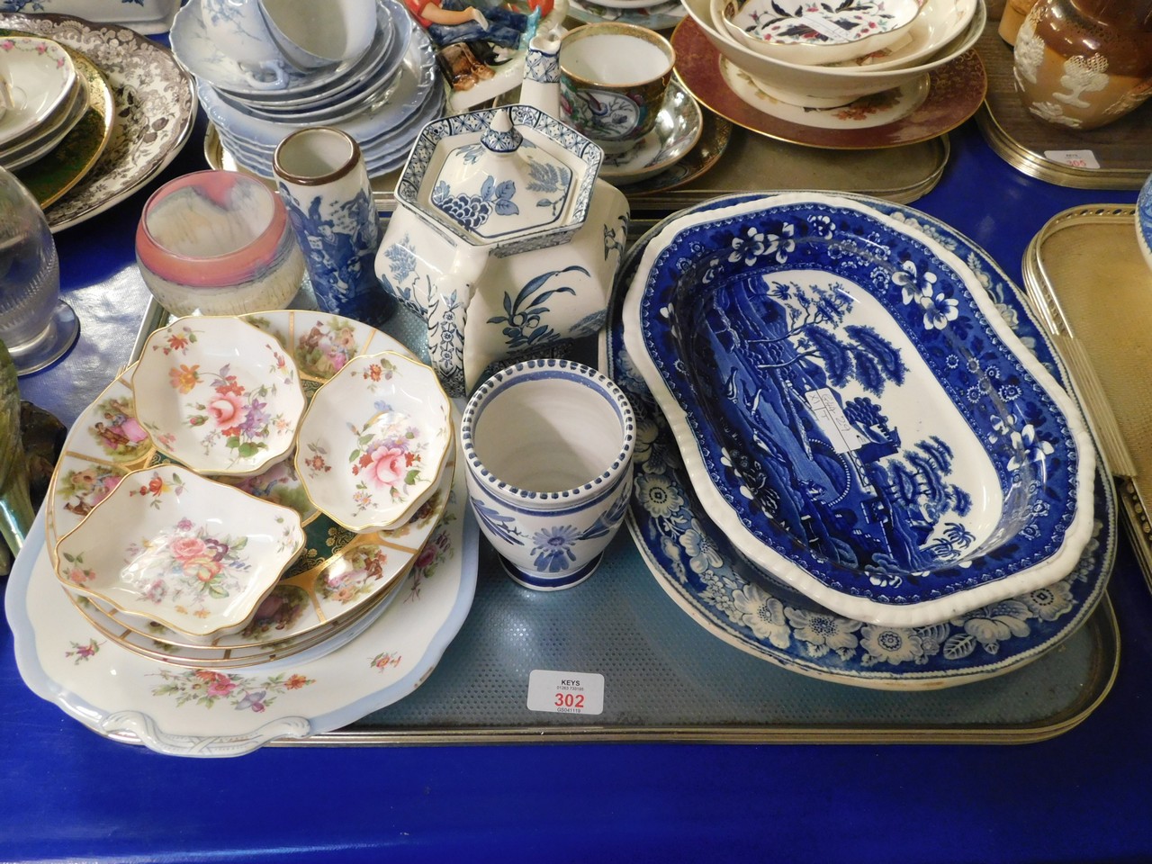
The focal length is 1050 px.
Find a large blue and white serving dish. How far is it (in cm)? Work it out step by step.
Pixel: (859, 410)
Edge pixels: (661, 234), (1058, 580)
Apparent size = √((1058 − 661)² + (580 − 234)²) = 527 px
Physical size ≈ 30.1 cm
Distance = focal length × physical size ÷ apparent size = 1050 × 30.1 ÷ 527 = 60.0 cm
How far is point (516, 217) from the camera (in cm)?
53.5
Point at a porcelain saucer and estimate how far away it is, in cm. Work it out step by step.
Pixel: (844, 120)
Edge pixels: (681, 81), (974, 113)
Apparent size = √((974 − 681)² + (113 − 81)²) = 295 px
Physical size ≈ 21.6 cm
Distance = focal length × physical size ÷ apparent size = 1050 × 21.6 ÷ 295 = 76.9 cm
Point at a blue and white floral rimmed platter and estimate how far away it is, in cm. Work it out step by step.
Pixel: (802, 617)
Edge pixels: (636, 465), (1072, 632)
Apparent size = √((1072 − 636)² + (632 − 465)²) = 467 px
Physical size ≈ 23.2 cm
Distance = focal length × physical size ÷ apparent size = 1050 × 23.2 ÷ 467 = 52.2 cm
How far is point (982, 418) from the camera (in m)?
0.593
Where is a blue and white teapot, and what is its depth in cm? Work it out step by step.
Pixel: (502, 238)
Edge pixels: (470, 391), (530, 107)
Apparent size = √((530 − 470)² + (391 − 107)²) = 290 px
Physical size ≈ 15.2 cm
Distance = focal length × physical size ÷ apparent size = 1050 × 15.2 ÷ 290 = 55.0 cm
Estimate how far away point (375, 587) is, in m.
0.500
